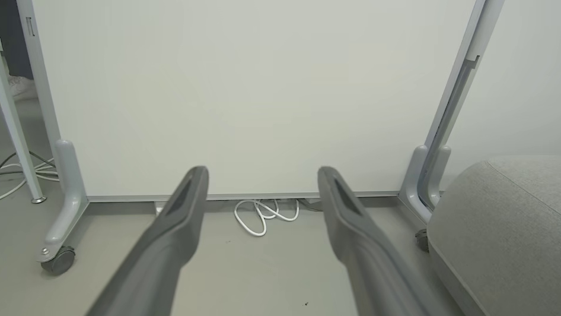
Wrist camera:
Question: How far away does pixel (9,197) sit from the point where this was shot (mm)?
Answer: 809 mm from the camera.

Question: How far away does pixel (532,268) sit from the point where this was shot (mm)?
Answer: 437 mm from the camera.

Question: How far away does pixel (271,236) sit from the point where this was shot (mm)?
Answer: 797 mm from the camera.

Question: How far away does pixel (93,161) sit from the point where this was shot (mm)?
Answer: 696 mm from the camera.

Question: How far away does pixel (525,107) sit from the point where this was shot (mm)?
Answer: 837 mm from the camera.

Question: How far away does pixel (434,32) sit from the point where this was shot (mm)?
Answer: 688 mm from the camera.

